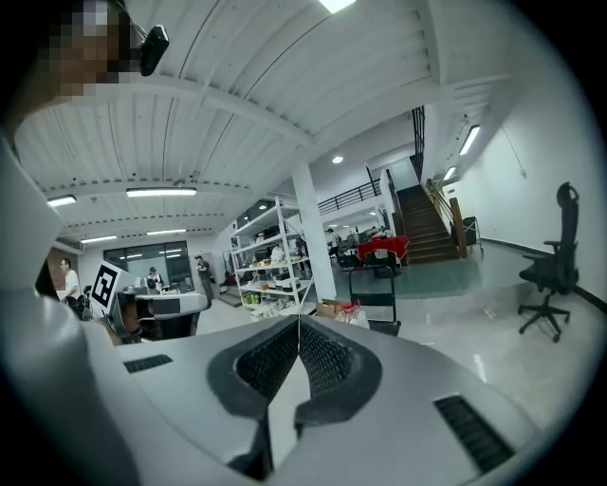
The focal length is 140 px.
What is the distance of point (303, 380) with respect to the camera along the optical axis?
102.5cm

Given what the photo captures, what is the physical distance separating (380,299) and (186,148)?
315.6 cm

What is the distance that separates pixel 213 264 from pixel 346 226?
7.68 m

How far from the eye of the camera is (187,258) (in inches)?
198.99

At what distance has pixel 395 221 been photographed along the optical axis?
9.818 feet

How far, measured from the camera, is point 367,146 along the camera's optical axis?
5683 millimetres

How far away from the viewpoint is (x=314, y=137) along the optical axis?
6.421 ft

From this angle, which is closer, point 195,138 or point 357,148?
point 195,138

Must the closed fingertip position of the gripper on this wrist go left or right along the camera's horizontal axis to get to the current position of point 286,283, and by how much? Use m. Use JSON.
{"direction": "left", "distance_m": 0.184}

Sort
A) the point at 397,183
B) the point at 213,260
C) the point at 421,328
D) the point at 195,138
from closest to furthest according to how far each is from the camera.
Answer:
the point at 421,328
the point at 195,138
the point at 213,260
the point at 397,183

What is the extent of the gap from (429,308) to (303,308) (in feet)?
6.14

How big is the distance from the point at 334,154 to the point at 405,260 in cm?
595.7

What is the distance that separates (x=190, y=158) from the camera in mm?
1687

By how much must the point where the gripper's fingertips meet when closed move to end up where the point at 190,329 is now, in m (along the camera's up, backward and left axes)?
(-0.072, -0.059, 0.158)

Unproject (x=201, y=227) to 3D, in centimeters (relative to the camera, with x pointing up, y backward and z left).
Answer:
(75.0, -500.1, 389.2)

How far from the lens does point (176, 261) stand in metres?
4.79

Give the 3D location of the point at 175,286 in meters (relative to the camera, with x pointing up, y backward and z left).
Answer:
(-1.603, -4.598, 4.992)

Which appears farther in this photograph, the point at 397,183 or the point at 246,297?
the point at 397,183

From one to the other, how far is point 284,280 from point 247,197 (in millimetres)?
2463

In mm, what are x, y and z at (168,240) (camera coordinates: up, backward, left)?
(232, -4622, 5355)

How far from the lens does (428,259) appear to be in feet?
8.73

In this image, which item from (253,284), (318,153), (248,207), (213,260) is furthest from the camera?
(213,260)

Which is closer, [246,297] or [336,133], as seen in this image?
[336,133]

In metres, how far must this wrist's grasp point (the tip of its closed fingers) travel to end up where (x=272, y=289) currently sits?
2.39

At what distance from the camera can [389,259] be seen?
286.2 centimetres

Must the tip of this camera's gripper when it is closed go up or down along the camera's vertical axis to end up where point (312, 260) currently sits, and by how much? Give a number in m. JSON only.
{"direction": "down", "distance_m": 0.172}

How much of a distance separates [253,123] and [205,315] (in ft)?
14.15
